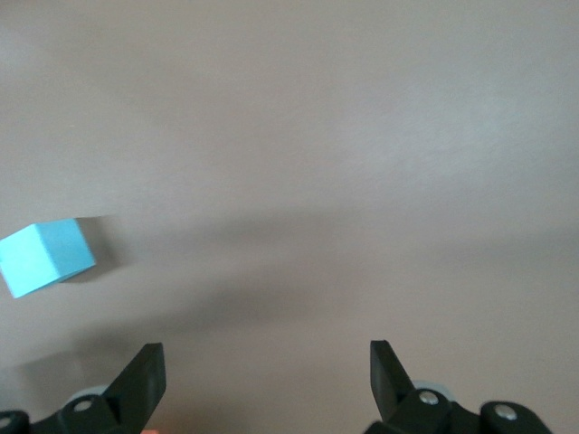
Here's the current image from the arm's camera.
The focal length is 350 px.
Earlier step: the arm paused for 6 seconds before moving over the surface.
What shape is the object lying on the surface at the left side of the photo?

A cube

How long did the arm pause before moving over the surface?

It paused for 6 seconds.

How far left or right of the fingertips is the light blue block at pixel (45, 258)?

240 millimeters left

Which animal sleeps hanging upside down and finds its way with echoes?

Many bats sleep upside down and use echoes to find their way.

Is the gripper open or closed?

The gripper is open, with a wide gap between its fingers.

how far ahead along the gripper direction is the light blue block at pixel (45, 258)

approx. 196 millimeters

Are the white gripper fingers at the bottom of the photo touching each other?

The fingers are black, and they're apart.

